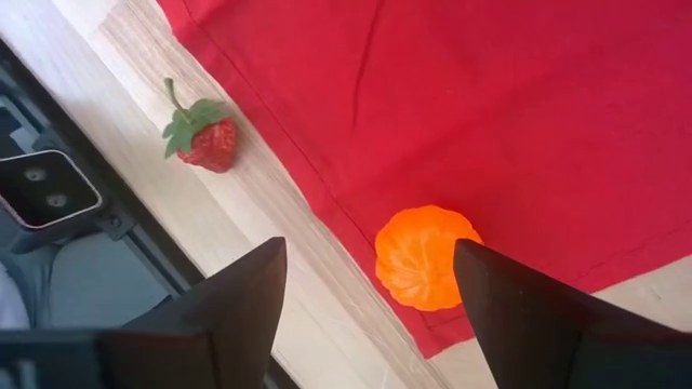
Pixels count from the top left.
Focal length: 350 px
1. Horizontally, is the gripper on the left of the orange fruit at column 424, row 257?
[A] No
[B] Yes
B
2. Relative to the orange fruit at column 424, row 257, is the strawberry at column 207, row 142 up or down in the image?
[A] down
[B] up
B
3. So in this frame, is the gripper off to the right or the left of the strawberry at column 207, row 142?
[A] right
[B] left
A
